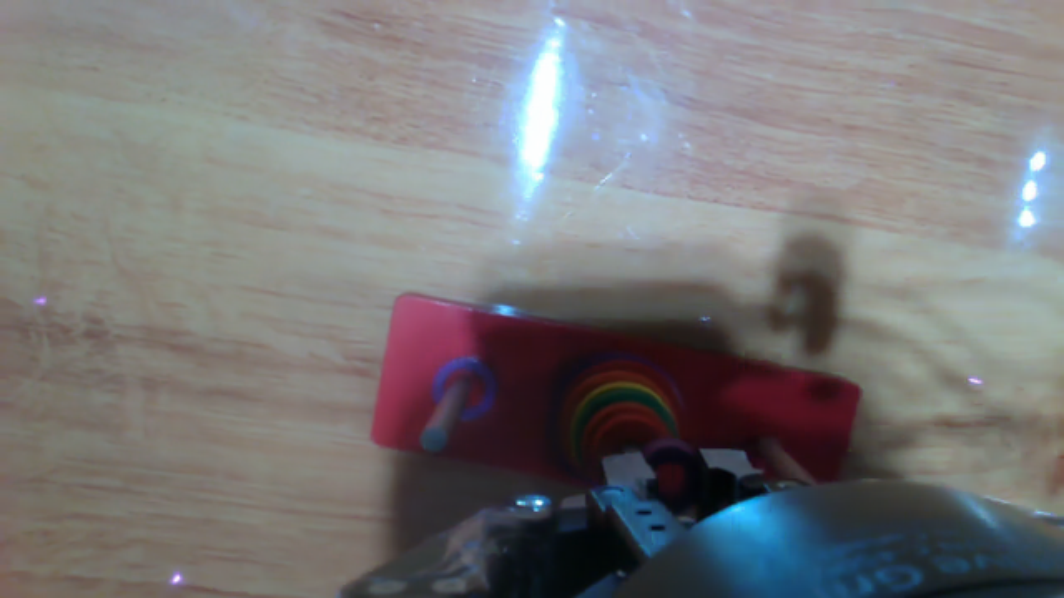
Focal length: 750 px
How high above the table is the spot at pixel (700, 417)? Its height is 0 mm.
